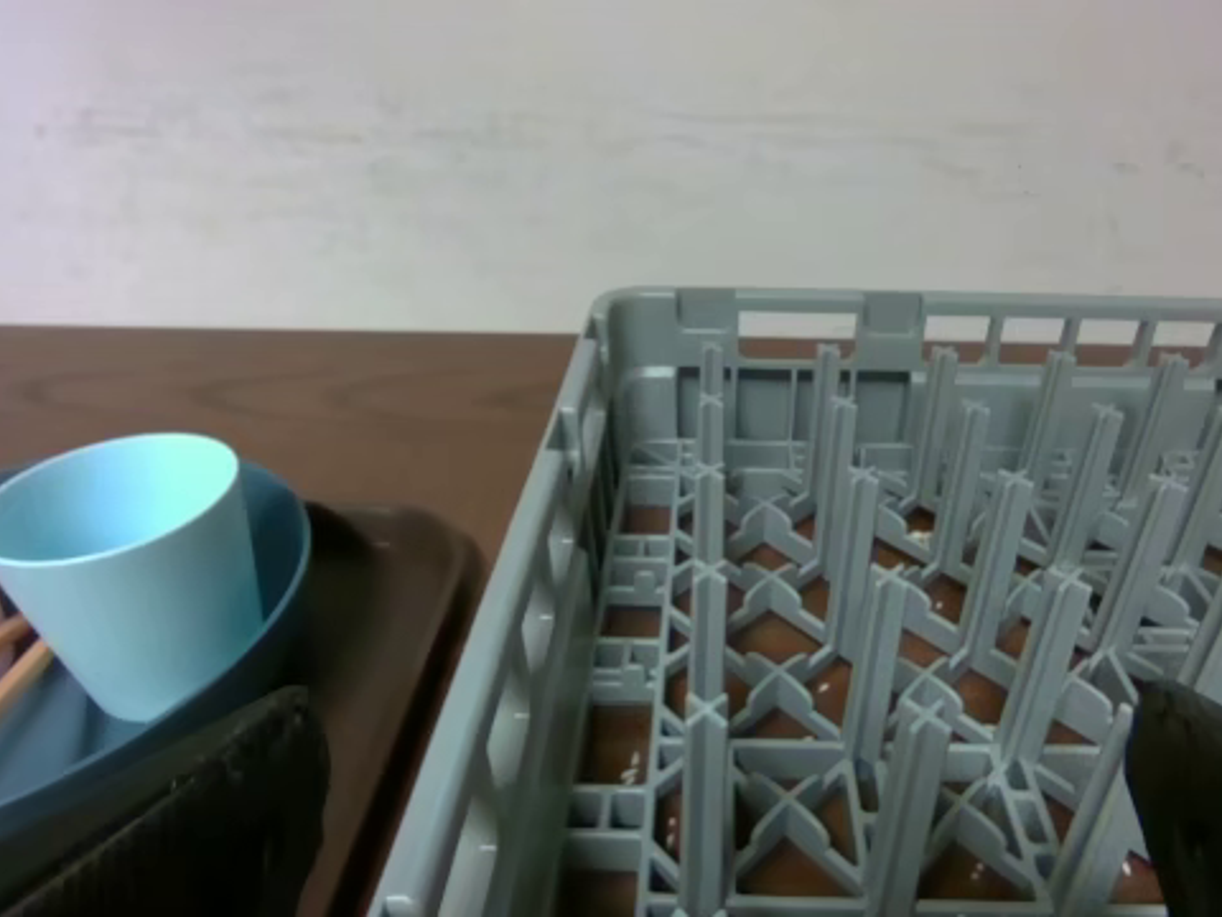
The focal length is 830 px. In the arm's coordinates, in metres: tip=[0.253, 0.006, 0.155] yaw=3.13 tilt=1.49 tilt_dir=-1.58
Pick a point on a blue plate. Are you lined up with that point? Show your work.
Blue plate: pixel (57, 742)
Spot straight below the gripper: below the picture
Offset right in the picture ≈ -0.230 m
Offset up in the picture ≈ 0.132 m
Picture right, in the arm's axes = (cos(yaw), sin(yaw)) = (cos(3.13), sin(3.13)) = (-1.000, 0.012)
Picture up, in the arm's axes = (-sin(yaw), cos(yaw)) = (-0.012, -1.000)
Move = offset right * picture right + offset up * picture up = -0.230 * (-1.000, 0.012) + 0.132 * (-0.012, -1.000) = (0.228, -0.135) m
Target = tip + move = (0.253, 0.006) + (0.228, -0.135) = (0.481, -0.129) m
Length of the move = sqrt(0.228^2 + (-0.135)^2) = 0.265 m
Lined up (within 0.02 m)? 0.265 >= 0.02, so no
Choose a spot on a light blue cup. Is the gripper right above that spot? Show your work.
Light blue cup: pixel (100, 518)
Spot straight below the gripper: below the picture
Offset right in the picture ≈ -0.220 m
Offset up in the picture ≈ 0.178 m
Picture right, in the arm's axes = (cos(yaw), sin(yaw)) = (cos(3.13), sin(3.13)) = (-1.000, 0.012)
Picture up, in the arm's axes = (-sin(yaw), cos(yaw)) = (-0.012, -1.000)
Move = offset right * picture right + offset up * picture up = -0.220 * (-1.000, 0.012) + 0.178 * (-0.012, -1.000) = (0.218, -0.181) m
Target = tip + move = (0.253, 0.006) + (0.218, -0.181) = (0.471, -0.175) m
Length of the move = sqrt(0.218^2 + (-0.181)^2) = 0.283 m
Lined up (within 0.02 m)? 0.283 >= 0.02, so no
